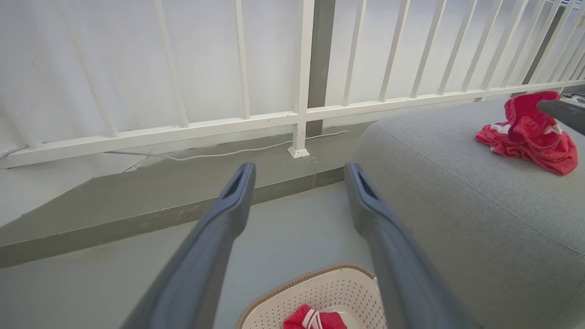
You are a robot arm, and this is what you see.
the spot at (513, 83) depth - 54.0 in
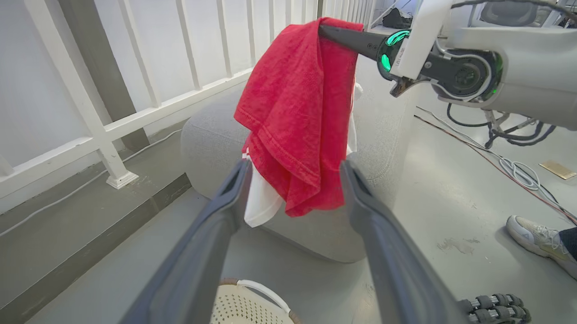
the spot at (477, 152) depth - 41.2 in
